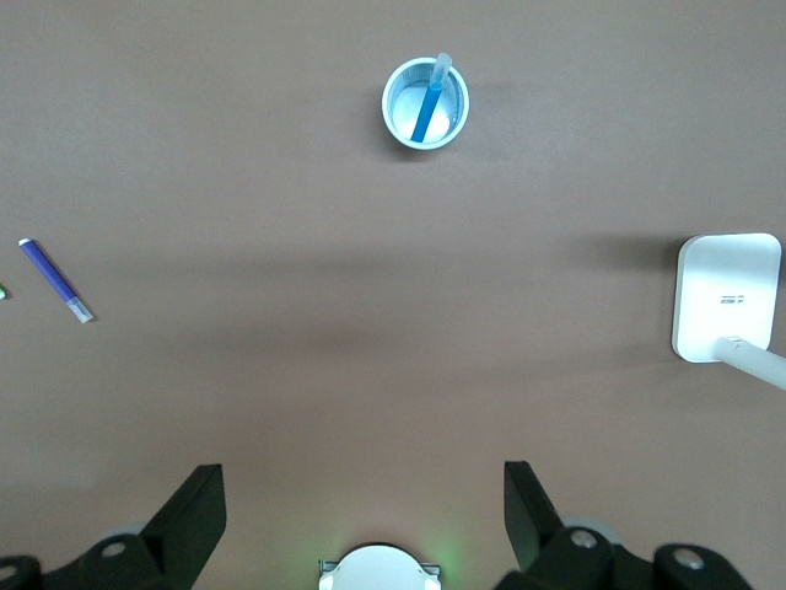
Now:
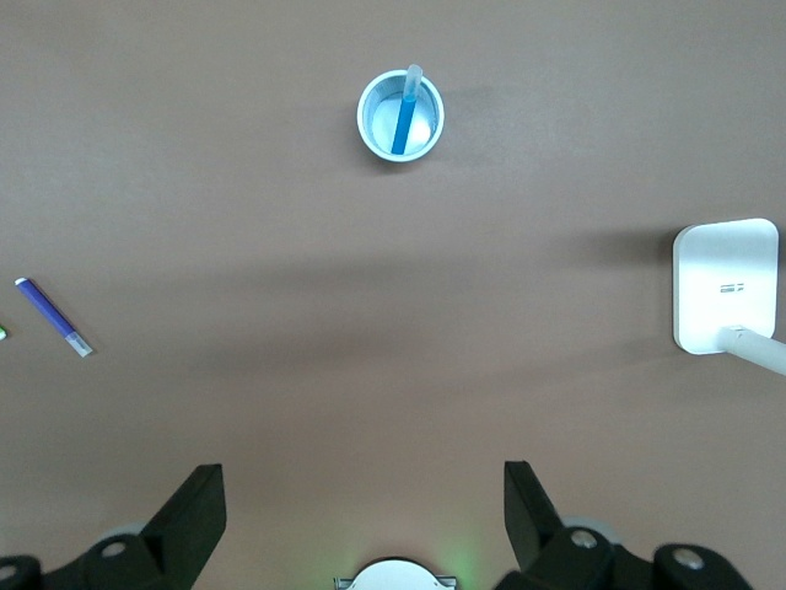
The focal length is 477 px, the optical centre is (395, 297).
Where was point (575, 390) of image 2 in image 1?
[571, 389]
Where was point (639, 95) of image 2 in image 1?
[658, 103]
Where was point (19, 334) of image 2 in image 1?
[19, 296]
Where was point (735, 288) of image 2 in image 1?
[735, 299]
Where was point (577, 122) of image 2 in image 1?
[596, 125]
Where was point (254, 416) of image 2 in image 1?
[252, 393]
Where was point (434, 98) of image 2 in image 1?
[459, 89]
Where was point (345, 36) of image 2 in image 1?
[373, 20]
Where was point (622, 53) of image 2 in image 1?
[645, 60]
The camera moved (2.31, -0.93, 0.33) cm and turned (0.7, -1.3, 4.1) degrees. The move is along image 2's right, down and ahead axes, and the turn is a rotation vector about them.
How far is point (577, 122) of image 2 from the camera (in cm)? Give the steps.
Match in image 1: (596, 125)
Lens distortion: small
Corrected for the turn = (596, 125) rotated by (-0.7, 1.3, -4.1) degrees = (595, 116)
Parallax in x = 595 − 577 = 18 px
Pixels from centre = 595 − 395 = 200 px
Depth = (focal length × move right − pixels from centre × move ahead) / parallax = (477 × 2.31 − 200 × 0.33) / 18 = (1101.87 − 66) / 18 = 1035.87 / 18 = 57.5 cm
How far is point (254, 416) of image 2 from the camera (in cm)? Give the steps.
Match in image 1: (252, 393)
Lens distortion: small
Corrected for the turn = (252, 393) rotated by (-0.7, 1.3, -4.1) degrees = (271, 408)
Parallax in x = 271 − 254 = 17 px
Pixels from centre = 271 − 395 = -124 px
Depth = (focal length × move right − pixels from centre × move ahead) / parallax = (477 × 2.31 − (-124) × 0.33) / 17 = (1101.87 − (-40.92)) / 17 = 1142.79 / 17 = 67.2 cm
